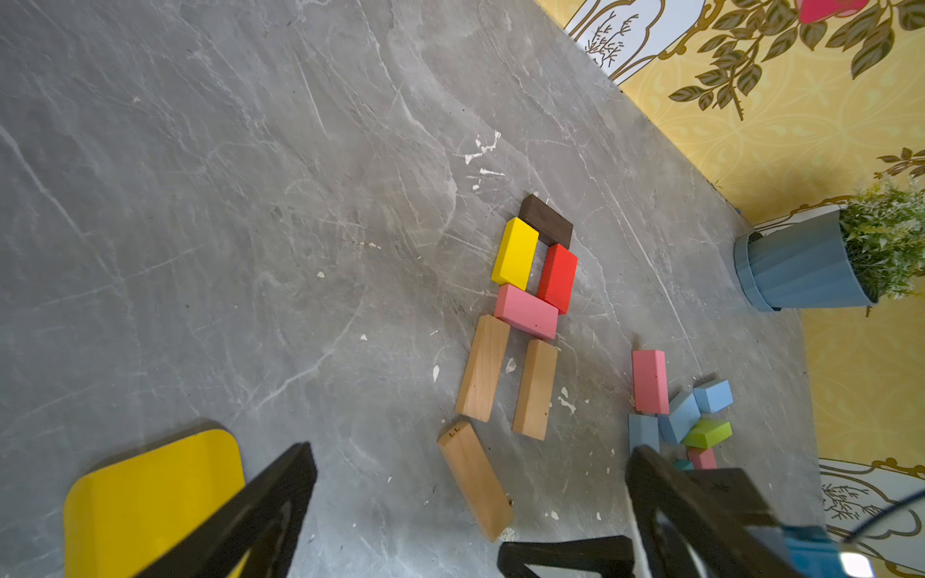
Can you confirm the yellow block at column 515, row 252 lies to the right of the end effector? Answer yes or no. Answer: Yes.
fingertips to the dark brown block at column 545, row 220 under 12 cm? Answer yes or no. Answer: No.
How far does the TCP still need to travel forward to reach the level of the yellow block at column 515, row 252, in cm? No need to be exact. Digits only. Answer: 21
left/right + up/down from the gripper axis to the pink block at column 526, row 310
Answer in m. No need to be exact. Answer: right: 0.05, down: 0.06
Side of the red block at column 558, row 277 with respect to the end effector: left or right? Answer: right
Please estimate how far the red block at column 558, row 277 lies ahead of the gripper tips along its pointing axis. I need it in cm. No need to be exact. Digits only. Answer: 22
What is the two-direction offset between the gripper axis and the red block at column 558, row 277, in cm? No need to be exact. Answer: right: 9, down: 5
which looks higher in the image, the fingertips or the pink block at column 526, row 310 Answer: The pink block at column 526, row 310.
